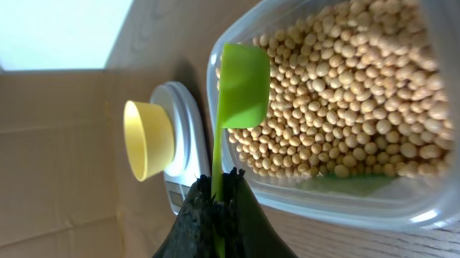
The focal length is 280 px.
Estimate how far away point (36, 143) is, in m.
1.01
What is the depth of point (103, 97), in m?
1.15
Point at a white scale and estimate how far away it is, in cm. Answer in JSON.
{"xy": [171, 96], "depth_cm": 39.2}
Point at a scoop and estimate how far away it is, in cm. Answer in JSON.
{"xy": [244, 76], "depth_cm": 12.4}
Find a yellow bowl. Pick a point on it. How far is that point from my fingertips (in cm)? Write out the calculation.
Where the fingertips would meet: pixel (210, 205), depth: about 9.5 cm
Yellow bowl: pixel (148, 134), depth: about 36.3 cm
Ahead = object depth - fingertip depth = 36.3 - 9.5 = 26.8 cm
Right of the fingertips: about -8.2 cm
Down from the fingertips: about 0.6 cm
Distance = sqrt(ahead^2 + right^2 + down^2) = sqrt(26.8^2 + (-8.2)^2 + 0.6^2) = 28.0 cm
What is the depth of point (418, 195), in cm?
10.0
